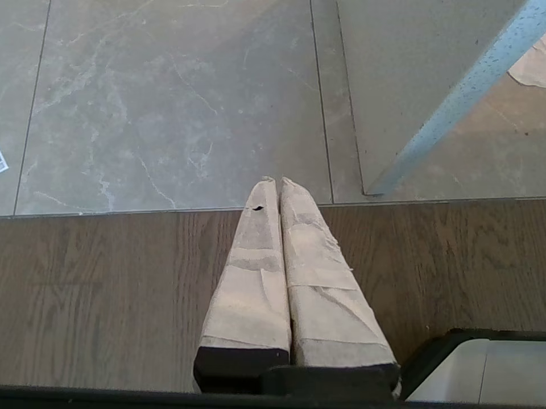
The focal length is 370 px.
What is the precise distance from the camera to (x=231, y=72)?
813 mm

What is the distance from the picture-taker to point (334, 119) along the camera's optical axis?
78.9 cm

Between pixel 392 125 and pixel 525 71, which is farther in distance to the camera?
pixel 525 71

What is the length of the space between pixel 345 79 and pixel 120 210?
0.548 meters

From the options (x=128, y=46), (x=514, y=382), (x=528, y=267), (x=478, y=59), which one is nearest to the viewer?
(x=478, y=59)

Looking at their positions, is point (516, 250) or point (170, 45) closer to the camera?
point (516, 250)

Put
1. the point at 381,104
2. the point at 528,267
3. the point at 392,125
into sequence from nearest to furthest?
the point at 392,125, the point at 381,104, the point at 528,267

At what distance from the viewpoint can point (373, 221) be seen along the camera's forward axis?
0.723 meters

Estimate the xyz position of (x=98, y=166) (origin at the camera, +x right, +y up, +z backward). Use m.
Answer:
(-0.355, 0.076, -0.720)

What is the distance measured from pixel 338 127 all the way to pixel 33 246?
0.647 meters

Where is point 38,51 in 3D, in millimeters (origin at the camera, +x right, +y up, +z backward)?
(-537, 351, -803)

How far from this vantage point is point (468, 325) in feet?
2.207

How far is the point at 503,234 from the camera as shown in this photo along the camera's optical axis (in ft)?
2.395

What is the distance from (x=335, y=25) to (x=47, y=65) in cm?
66.0

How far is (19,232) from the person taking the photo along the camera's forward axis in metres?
0.666

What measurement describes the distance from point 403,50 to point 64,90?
68.1 cm

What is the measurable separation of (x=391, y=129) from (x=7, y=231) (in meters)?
0.714

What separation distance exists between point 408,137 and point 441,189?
0.269 metres

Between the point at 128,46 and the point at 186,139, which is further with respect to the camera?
the point at 128,46

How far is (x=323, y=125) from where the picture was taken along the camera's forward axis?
2.567ft

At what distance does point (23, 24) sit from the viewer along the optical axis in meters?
0.826

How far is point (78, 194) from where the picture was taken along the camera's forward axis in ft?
2.289

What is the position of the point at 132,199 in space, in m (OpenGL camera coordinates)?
(-0.276, 0.009, -0.703)
